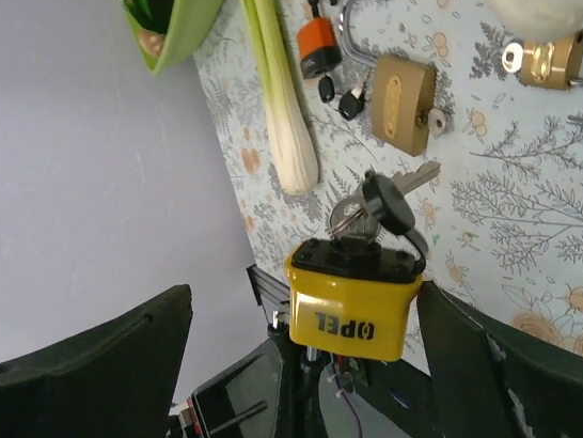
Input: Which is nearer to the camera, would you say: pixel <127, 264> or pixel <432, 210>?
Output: pixel <432, 210>
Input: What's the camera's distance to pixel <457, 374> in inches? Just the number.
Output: 4.2
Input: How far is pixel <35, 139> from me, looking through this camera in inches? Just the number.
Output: 27.9
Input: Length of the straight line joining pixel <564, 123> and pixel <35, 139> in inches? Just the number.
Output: 29.5
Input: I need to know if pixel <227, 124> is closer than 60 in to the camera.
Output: yes
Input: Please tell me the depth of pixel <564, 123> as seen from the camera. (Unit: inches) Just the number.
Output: 9.0
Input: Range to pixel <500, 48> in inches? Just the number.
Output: 9.8
